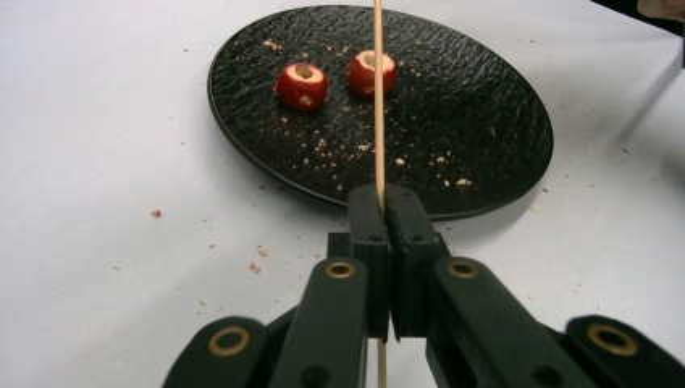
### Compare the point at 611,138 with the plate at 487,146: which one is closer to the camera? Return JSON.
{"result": "plate at 487,146"}

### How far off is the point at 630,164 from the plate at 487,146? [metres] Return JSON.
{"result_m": 0.115}

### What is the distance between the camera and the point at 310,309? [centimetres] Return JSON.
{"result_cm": 6.1}

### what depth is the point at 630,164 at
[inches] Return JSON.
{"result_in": 9.3}

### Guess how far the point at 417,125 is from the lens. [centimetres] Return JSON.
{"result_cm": 21.8}

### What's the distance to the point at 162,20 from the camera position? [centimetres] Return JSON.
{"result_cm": 27.2}

